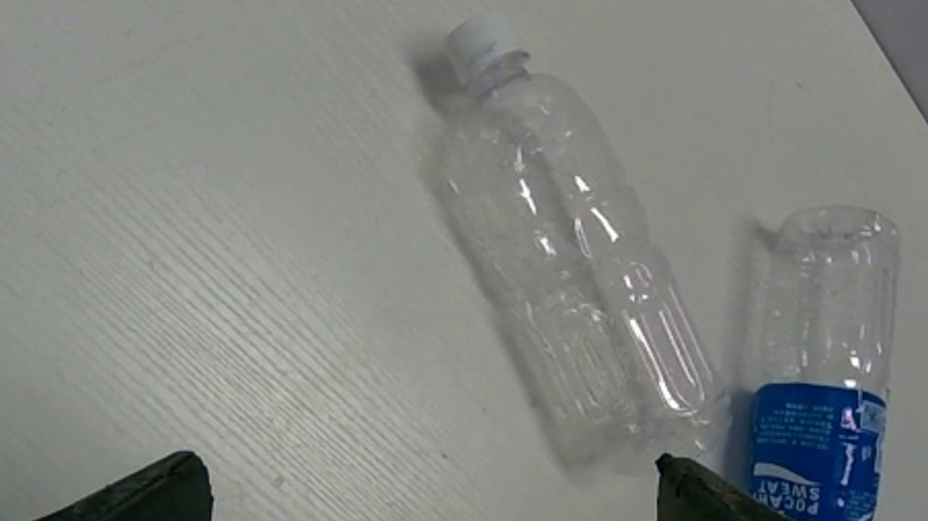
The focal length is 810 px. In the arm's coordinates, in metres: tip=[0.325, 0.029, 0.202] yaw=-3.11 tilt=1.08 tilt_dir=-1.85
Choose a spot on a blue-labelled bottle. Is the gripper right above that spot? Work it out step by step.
Blue-labelled bottle: at (828, 333)
Going straight down, the gripper lands at: (209, 474)
Error right in the picture ≈ 0.289 m
Error up in the picture ≈ 0.072 m
Picture right, in the arm's axes = (cos(yaw), sin(yaw)) = (cos(-3.11), sin(-3.11)) = (-1.000, -0.032)
Picture up, in the arm's axes = (-sin(yaw), cos(yaw)) = (0.032, -1.000)
Move = error right × picture right + error up × picture up = 0.289 × (-1.000, -0.032) + 0.072 × (0.032, -1.000) = (-0.287, -0.081) m
Goal = tip + move = (0.325, 0.029) + (-0.287, -0.081) = (0.038, -0.052) m
Length of the move = √((-0.287)² + (-0.081)²) = 0.298 m
Lined up (within 0.02 m)? 0.298 ≥ 0.02, so no
